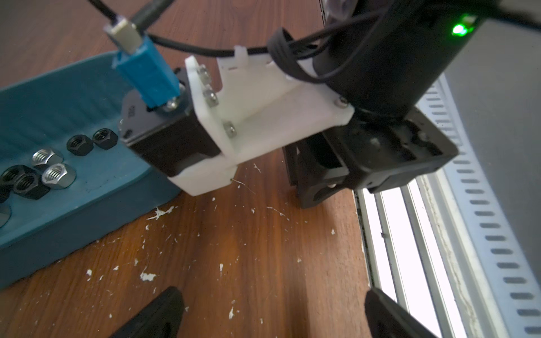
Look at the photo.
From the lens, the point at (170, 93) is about 7.0cm away.
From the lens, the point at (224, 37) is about 32.4cm away.
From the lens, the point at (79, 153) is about 22.2cm away.
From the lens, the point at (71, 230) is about 14.7cm away.
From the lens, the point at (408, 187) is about 20.0cm away.
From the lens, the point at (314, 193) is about 15.4cm away.
